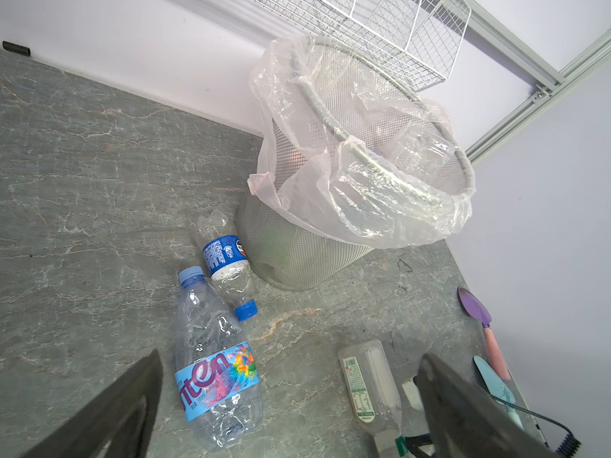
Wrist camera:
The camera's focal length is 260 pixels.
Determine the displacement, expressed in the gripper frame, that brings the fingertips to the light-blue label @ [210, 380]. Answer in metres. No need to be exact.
left: 0.08 m, down: 0.19 m, forward: 0.12 m
